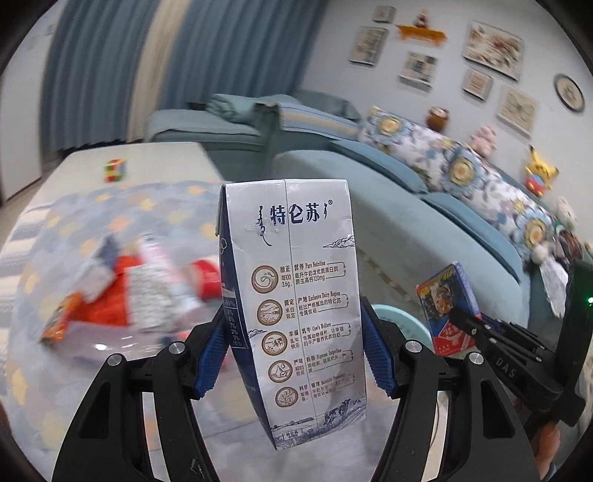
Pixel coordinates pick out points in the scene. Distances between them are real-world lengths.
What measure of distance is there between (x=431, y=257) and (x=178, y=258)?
0.74 metres

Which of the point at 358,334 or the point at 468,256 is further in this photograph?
the point at 468,256

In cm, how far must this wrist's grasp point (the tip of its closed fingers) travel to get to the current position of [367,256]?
81.3

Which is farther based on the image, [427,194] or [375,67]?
[375,67]

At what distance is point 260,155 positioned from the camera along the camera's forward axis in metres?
1.37

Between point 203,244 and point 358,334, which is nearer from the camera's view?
point 358,334

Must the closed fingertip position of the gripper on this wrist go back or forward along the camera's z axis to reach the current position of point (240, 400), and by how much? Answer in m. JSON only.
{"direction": "forward", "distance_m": 0.081}

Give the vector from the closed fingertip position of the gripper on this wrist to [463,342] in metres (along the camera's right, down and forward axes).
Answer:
(0.166, 0.062, 0.038)

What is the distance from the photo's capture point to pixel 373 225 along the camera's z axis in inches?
33.51

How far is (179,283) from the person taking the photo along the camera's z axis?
0.884 ft

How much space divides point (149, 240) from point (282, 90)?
2508mm

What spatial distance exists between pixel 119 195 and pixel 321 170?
846 millimetres

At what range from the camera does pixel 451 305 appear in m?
0.18

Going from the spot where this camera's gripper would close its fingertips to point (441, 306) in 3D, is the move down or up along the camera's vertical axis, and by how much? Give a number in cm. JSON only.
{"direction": "down", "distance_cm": 2.6}

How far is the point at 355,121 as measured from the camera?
1.74 metres

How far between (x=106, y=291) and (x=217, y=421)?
8.08 inches

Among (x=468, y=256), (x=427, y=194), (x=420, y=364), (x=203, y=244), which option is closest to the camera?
(x=420, y=364)

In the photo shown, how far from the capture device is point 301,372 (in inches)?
3.53

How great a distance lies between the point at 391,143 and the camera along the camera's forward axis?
4.081 ft

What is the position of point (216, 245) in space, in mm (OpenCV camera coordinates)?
(-153, -1, 417)

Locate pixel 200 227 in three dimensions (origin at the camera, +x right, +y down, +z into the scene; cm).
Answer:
(-20.0, -3.7, 44.4)

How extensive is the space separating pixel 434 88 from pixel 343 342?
6.230 feet

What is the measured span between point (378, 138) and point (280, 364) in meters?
1.53

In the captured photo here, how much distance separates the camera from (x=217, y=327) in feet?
0.29

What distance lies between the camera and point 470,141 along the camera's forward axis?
104.5cm

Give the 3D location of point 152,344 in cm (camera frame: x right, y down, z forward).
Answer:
(-18.3, 12.5, 22.7)

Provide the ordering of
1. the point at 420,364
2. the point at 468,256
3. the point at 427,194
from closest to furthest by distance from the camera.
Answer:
the point at 420,364
the point at 468,256
the point at 427,194
